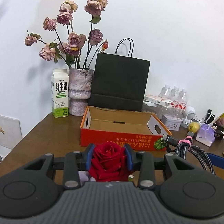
what's the real distance the black paper bag near (121,89) to the milk carton near (59,96)
No need to be exact.
0.29 m.
What is the depth value of the red cardboard box near (121,136)? No need to be exact.
0.41 m.
Of the point at (43,110) and the milk carton near (59,96), which has the smaller depth?
The milk carton near (59,96).
Would you say the point at (109,72) is behind the point at (202,92), depth-wise, from the camera's view? Yes or no?
No.
Please give distance of the red cardboard box near (121,136) from the point at (202,92). No need to be exact.
0.69 m.
Depth estimate for the black paper bag near (121,89), please. No need to be exact.
0.60 m.
Quick sanity check: the point at (162,167) more than 0.21 m out from the camera? Yes or no?
No.
Estimate the distance that separates the point at (43,110) and the point at (109,72). No need to be exact.
0.50 m.
